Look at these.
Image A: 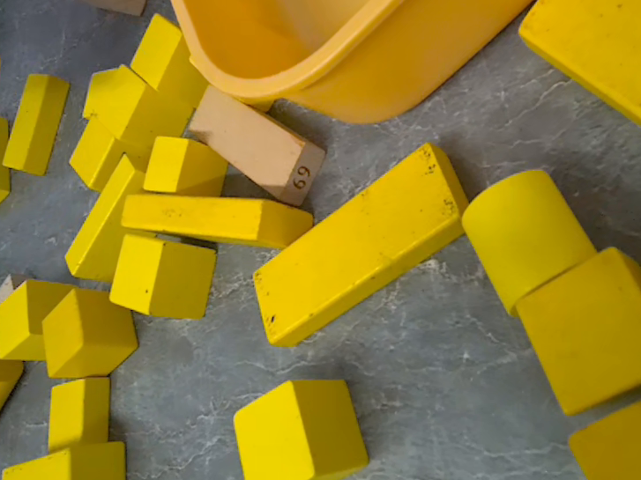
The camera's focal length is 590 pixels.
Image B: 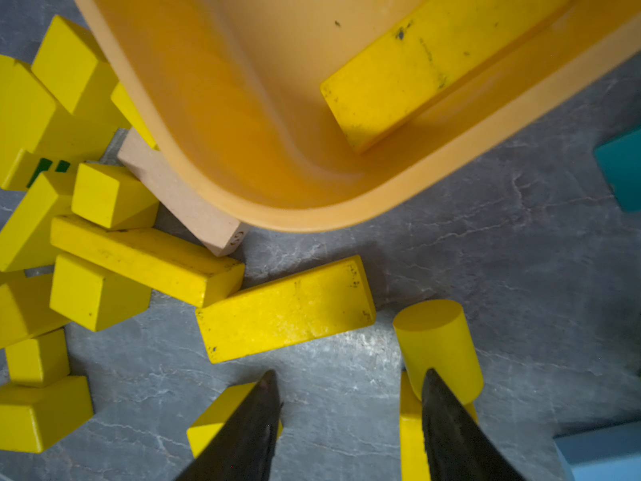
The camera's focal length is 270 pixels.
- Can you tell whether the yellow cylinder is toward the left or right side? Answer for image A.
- right
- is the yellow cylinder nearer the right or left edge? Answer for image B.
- right
